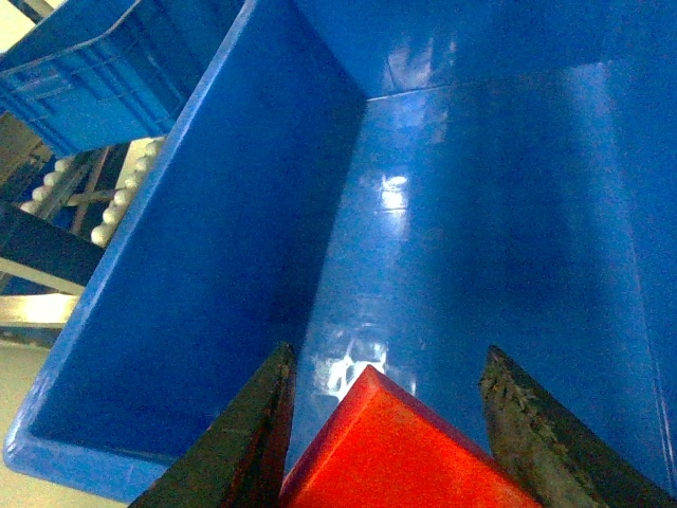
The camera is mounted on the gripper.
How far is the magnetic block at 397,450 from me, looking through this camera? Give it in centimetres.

7.2 cm

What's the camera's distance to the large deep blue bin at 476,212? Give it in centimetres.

40.4 cm

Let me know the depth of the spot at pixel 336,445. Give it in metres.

0.073 m

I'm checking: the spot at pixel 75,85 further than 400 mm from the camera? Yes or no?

yes

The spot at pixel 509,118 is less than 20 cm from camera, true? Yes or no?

no

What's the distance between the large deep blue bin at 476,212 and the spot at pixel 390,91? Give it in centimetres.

21.9 cm

